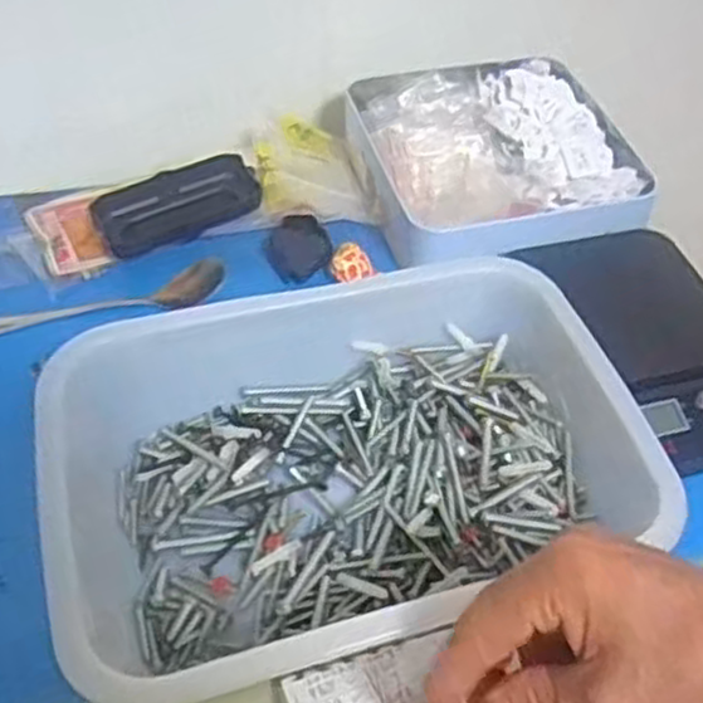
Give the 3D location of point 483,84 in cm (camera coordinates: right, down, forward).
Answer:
(10.6, -21.4, 70.6)

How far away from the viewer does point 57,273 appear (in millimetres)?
602

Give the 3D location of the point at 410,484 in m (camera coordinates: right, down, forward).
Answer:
(0.032, 0.072, 0.489)

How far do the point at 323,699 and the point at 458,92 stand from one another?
1.521 feet

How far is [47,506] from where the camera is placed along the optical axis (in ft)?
1.360

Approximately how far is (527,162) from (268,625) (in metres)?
0.386

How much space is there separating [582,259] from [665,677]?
35.9cm

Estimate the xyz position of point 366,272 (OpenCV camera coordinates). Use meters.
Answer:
(0.010, -0.053, 0.600)

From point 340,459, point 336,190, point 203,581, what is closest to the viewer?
point 203,581

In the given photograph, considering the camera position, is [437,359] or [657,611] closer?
[657,611]

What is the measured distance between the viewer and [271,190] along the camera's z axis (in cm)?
63.2

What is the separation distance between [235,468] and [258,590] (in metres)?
0.070

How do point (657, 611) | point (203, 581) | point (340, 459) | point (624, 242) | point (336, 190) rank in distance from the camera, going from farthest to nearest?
1. point (336, 190)
2. point (624, 242)
3. point (340, 459)
4. point (203, 581)
5. point (657, 611)

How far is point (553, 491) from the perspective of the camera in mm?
483

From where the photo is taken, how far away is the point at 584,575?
0.309m

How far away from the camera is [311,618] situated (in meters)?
0.445

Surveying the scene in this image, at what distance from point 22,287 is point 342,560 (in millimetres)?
288

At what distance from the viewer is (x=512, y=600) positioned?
0.323 meters

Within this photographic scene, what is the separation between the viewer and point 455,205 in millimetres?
613

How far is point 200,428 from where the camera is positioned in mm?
518

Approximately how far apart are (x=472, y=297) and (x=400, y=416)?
8.3 centimetres

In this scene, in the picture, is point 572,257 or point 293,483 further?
point 572,257
